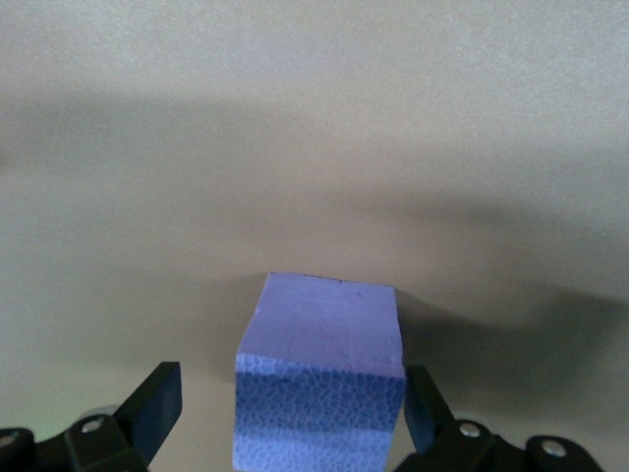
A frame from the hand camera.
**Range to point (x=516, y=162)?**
Around 6 in.

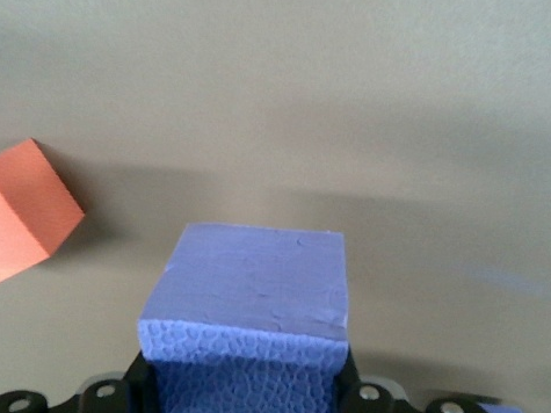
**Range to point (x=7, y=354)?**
Around 13 in.

